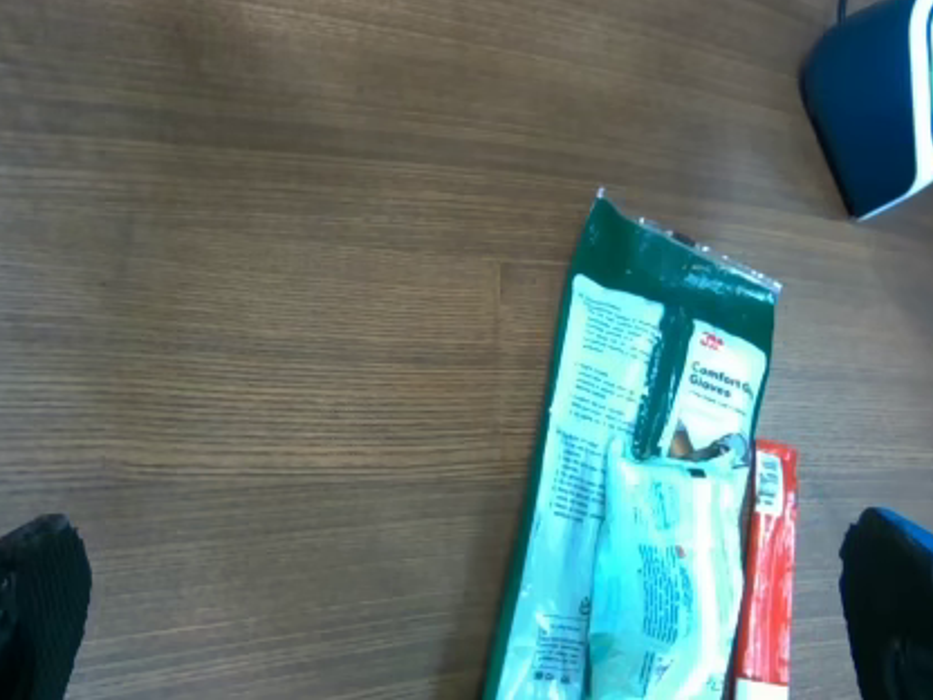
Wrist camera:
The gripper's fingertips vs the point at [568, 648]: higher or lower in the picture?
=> higher
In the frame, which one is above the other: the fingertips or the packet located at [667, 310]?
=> the packet located at [667, 310]
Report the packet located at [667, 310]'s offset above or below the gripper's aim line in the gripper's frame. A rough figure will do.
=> down 10 cm
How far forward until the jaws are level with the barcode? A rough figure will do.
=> 24 cm
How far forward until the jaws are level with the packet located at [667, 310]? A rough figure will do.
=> 26 cm
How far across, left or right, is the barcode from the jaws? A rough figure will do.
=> right 16 cm
